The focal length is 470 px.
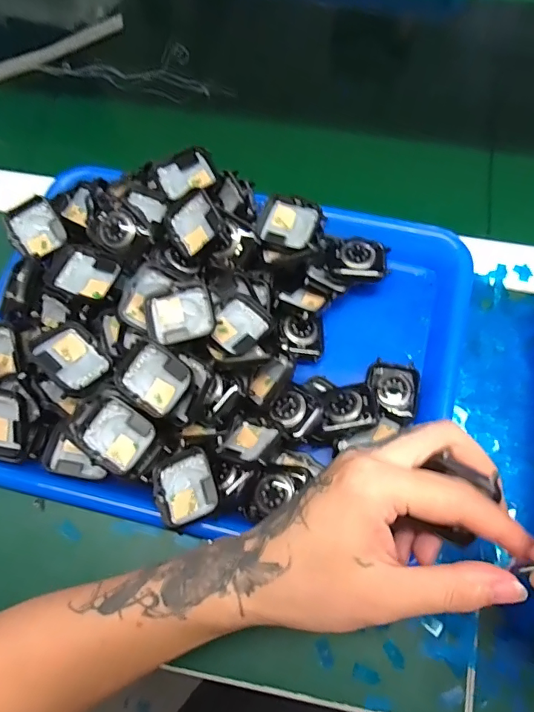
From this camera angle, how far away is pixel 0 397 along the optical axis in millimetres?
318

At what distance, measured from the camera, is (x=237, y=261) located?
32.8 cm

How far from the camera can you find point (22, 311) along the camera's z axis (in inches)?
12.96

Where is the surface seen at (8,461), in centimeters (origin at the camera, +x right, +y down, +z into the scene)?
(-16.9, 7.1, 31.7)

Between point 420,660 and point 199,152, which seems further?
point 199,152

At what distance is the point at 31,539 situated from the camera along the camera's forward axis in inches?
12.57

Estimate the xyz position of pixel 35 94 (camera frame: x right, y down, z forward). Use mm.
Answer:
(-224, -254, 499)

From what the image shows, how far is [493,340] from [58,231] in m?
0.334

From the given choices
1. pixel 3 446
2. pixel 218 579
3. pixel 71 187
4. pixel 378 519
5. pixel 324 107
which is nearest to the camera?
pixel 378 519

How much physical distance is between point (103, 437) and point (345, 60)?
0.981 metres

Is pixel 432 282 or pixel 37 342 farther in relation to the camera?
pixel 432 282

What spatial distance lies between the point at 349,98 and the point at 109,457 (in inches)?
39.74

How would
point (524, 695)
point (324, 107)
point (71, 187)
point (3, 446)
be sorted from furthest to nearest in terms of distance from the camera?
1. point (324, 107)
2. point (71, 187)
3. point (3, 446)
4. point (524, 695)

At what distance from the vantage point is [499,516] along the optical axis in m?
0.186

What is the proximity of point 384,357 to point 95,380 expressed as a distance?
20.1 centimetres

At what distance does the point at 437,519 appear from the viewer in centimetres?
18.4

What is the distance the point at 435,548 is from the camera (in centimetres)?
22.2

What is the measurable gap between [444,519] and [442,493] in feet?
0.035

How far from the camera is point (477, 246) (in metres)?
0.368

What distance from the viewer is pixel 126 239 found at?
330mm

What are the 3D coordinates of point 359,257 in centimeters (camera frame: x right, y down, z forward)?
(6.8, -7.0, 33.7)

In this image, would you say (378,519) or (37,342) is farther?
(37,342)

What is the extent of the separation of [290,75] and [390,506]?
987 millimetres
